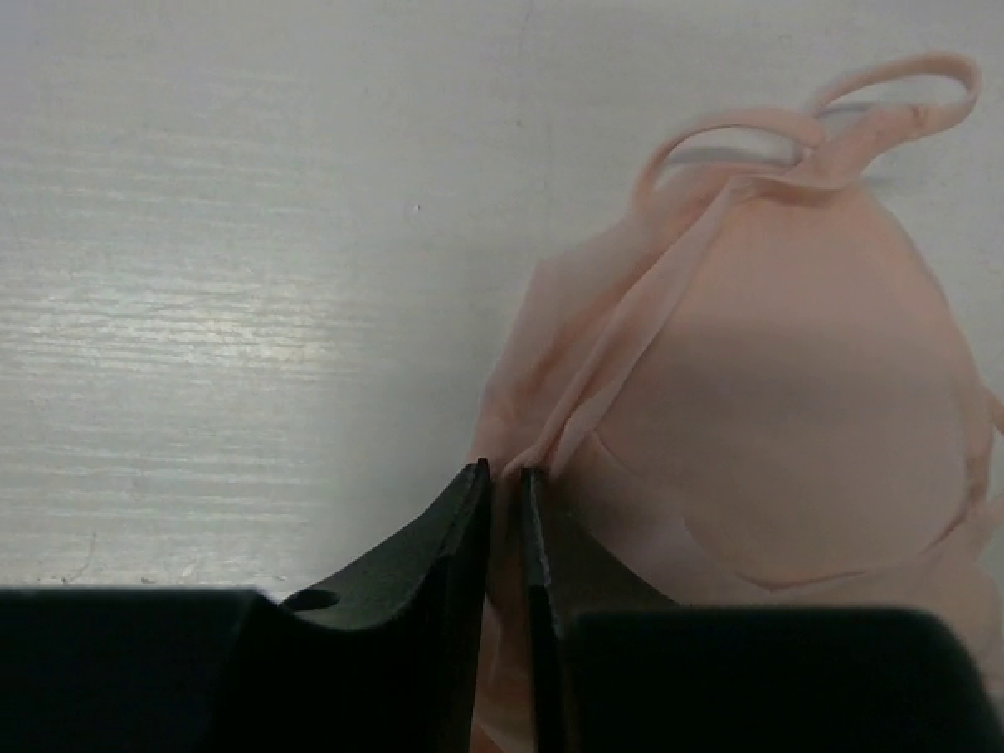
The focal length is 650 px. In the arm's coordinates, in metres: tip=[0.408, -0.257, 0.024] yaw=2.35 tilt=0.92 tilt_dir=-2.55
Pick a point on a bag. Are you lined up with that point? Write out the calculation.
Bag: at (739, 377)
Where the gripper would land if lowered straight down: (502, 479)
Offset right in the image ≈ 0.062 m
Offset up in the image ≈ 0.024 m
Image right, in the arm's axes = (cos(yaw), sin(yaw)) = (cos(2.35), sin(2.35)) = (-0.703, 0.711)
Image up, in the arm's axes = (-sin(yaw), cos(yaw)) = (-0.711, -0.703)
Move = offset right × image right + offset up × image up = 0.062 × (-0.703, 0.711) + 0.024 × (-0.711, -0.703) = (-0.061, 0.027) m
Target = tip + move = (0.408, -0.257) + (-0.061, 0.027) = (0.347, -0.230) m
Length of the move = √((-0.061)² + 0.027²) = 0.067 m
Lined up (within 0.02 m)? 0.067 ≥ 0.02, so no
